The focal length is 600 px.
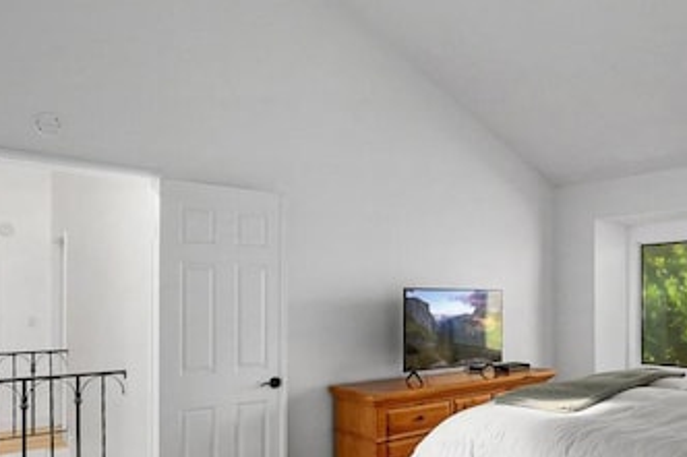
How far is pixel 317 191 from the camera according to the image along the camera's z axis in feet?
12.4

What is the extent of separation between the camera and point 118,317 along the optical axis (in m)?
4.16

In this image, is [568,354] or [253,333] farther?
[568,354]

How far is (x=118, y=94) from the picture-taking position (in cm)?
318

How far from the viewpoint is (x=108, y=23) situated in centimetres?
319

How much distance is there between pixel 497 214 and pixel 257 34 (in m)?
2.22

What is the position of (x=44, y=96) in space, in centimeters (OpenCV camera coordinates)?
(-136, -59, 300)

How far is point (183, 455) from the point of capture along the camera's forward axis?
121 inches

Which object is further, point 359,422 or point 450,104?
point 450,104

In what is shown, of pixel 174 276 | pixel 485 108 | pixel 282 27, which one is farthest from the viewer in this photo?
pixel 485 108

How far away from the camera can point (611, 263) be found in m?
4.80

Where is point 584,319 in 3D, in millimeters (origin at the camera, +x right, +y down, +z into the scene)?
(2009, 762, 4732)

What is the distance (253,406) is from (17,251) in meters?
4.48

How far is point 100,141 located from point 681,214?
395cm

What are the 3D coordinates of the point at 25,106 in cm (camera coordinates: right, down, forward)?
(-142, -53, 295)

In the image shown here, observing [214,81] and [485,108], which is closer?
[214,81]

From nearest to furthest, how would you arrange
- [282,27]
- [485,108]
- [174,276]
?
[174,276]
[282,27]
[485,108]

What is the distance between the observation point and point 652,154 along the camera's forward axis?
13.7 feet

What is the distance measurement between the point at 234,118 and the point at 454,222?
1755mm

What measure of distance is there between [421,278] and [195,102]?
1.83m

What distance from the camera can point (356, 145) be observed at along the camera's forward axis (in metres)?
3.97

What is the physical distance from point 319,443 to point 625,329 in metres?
2.87

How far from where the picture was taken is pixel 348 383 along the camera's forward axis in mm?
3743
